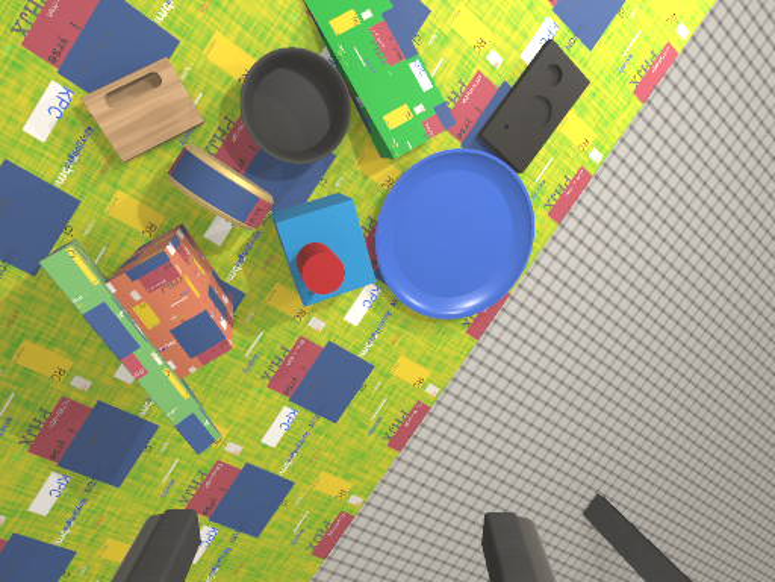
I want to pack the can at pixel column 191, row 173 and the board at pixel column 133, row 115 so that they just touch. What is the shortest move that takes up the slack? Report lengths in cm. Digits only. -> 1.6
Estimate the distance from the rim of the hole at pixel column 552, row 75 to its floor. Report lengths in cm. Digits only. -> 0.5
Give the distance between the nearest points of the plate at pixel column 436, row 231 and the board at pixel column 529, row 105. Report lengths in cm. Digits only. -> 0.5
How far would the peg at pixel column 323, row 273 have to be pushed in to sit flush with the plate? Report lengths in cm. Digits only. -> 4.7
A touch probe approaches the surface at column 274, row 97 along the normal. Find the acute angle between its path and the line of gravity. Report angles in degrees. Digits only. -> 0
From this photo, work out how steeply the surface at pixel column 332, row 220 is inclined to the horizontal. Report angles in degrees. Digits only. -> 0
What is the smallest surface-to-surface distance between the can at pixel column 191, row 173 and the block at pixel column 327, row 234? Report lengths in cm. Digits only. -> 0.7
